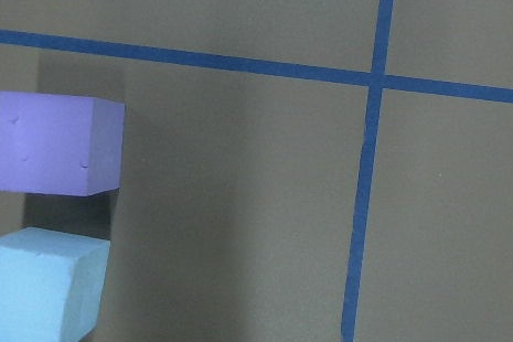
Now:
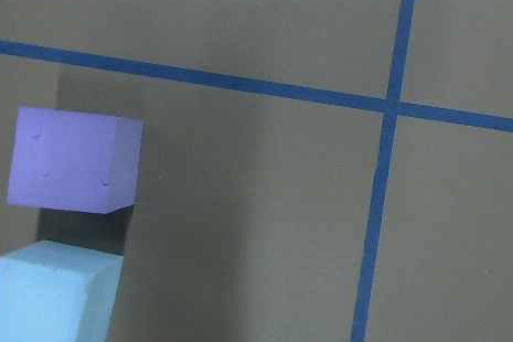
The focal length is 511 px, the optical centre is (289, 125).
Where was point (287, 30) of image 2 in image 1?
[268, 6]
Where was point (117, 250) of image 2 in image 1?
[103, 235]
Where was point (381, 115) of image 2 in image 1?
[366, 89]
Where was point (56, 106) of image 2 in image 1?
[35, 90]
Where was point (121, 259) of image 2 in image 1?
[108, 244]
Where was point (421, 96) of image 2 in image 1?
[407, 68]
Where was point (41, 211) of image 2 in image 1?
[26, 197]
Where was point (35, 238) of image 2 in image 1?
[21, 225]
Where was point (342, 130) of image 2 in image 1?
[327, 106]
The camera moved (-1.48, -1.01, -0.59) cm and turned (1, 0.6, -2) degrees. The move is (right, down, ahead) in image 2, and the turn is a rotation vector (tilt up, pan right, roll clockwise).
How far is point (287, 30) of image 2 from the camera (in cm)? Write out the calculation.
Same point in image 1: (268, 6)
Lens distortion: small
Corrected for the turn = (268, 6) rotated by (-1, -0.6, 2) degrees = (267, 15)
Parallax in x = 267 - 287 = -20 px
Pixels from centre = 267 - 289 = -22 px
Depth = (focal length * move right - pixels from centre * move ahead) / parallax = (511 * (-1.48) - (-22) * (-0.59)) / (-20) = (-756.28 - 12.98) / (-20) = -769.26 / (-20) = 38.5 cm
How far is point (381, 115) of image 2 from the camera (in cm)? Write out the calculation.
Same point in image 1: (366, 89)
Lens distortion: small
Corrected for the turn = (366, 89) rotated by (-1, -0.6, 2) degrees = (362, 101)
Parallax in x = 362 - 381 = -19 px
Pixels from centre = 362 - 289 = 73 px
Depth = (focal length * move right - pixels from centre * move ahead) / parallax = (511 * (-1.48) - 73 * (-0.59)) / (-19) = (-756.28 - (-43.07)) / (-19) = -713.21 / (-19) = 37.5 cm
